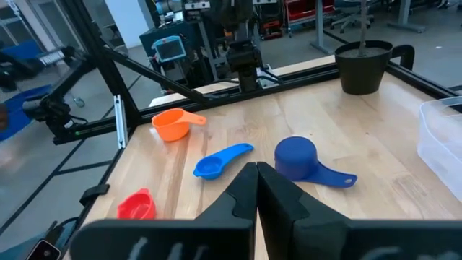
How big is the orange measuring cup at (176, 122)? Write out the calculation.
True span ≈ 9.6 cm
Endpoints: (157, 132), (193, 114)
Apparent span = √((193 - 157)² + (132 - 114)²) = 40 px
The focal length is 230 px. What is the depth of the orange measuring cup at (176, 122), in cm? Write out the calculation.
Depth = focal length × true span / apparent span = 230 × 9.6 / 40 = 55.2 cm
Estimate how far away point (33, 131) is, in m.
3.012
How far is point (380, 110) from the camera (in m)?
0.475
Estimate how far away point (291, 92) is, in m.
0.623
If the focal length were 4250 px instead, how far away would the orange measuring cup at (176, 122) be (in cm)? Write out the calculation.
Depth = focal length × true span / apparent span = 4250 × 9.6 / 40 = 1020.0 cm
